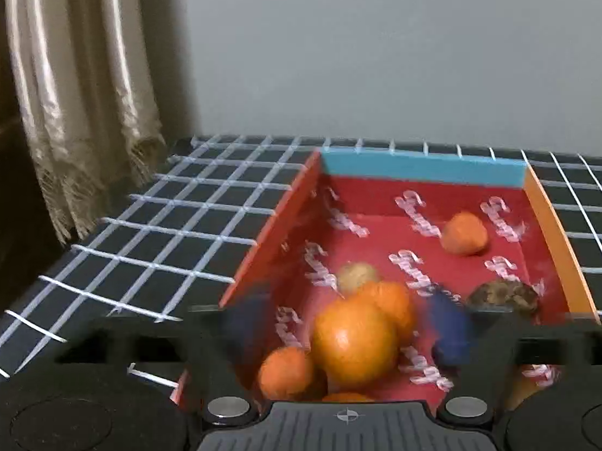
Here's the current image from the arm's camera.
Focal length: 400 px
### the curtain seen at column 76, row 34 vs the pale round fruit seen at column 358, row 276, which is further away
The curtain

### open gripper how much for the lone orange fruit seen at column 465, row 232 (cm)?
3.5 cm

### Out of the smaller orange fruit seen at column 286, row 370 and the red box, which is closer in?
The smaller orange fruit

